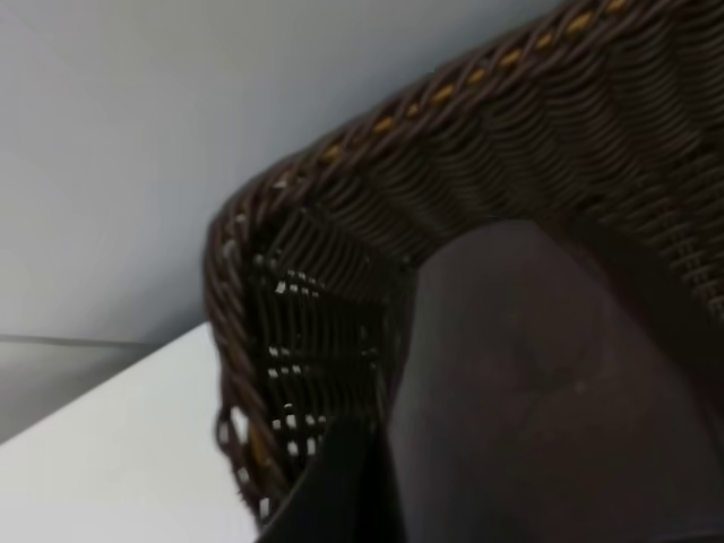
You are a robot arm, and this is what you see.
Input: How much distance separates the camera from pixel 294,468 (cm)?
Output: Pixel 294,468 sits about 20.3 centimetres away.
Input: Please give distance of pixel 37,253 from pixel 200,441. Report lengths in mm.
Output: roughly 112 millimetres
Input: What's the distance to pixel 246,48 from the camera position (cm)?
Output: Maybe 21.9 centimetres.
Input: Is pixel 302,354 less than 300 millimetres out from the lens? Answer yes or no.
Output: yes
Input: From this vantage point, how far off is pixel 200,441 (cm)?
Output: 32.2 centimetres or so.
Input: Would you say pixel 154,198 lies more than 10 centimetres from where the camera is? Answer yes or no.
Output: yes
